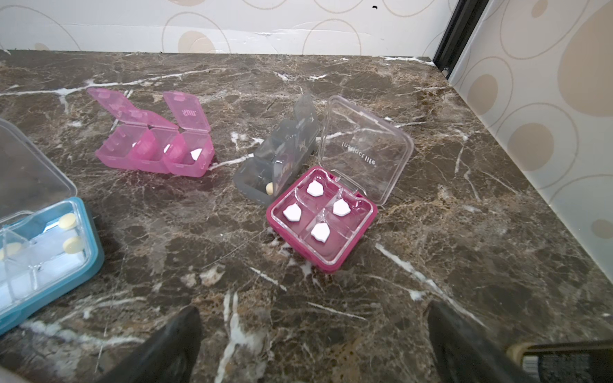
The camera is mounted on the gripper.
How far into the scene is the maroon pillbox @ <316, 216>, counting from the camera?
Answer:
18.6 centimeters
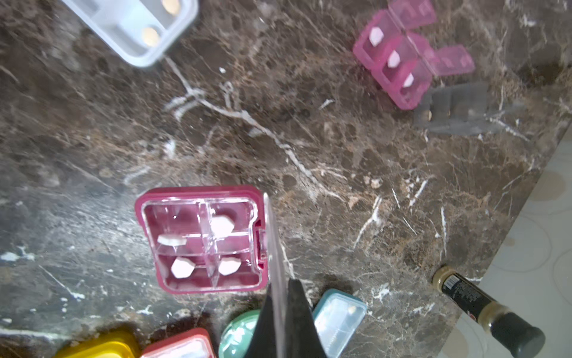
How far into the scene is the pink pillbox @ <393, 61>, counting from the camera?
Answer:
19.2 centimeters
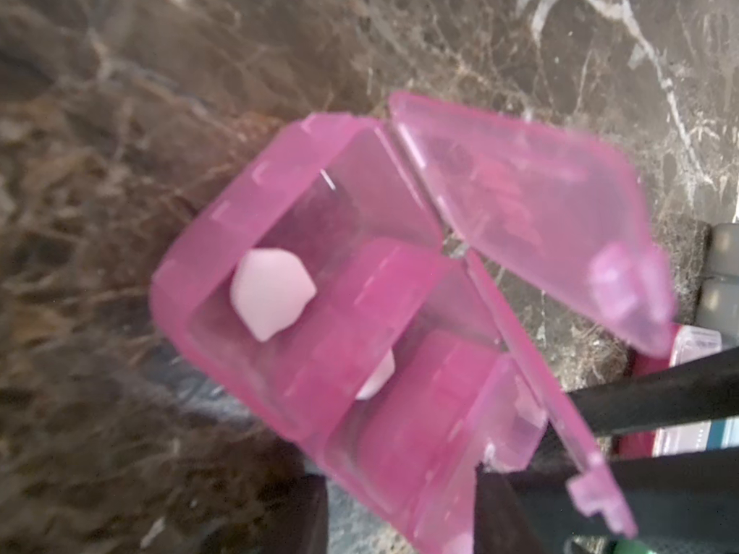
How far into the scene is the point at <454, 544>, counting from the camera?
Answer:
10.4 centimeters
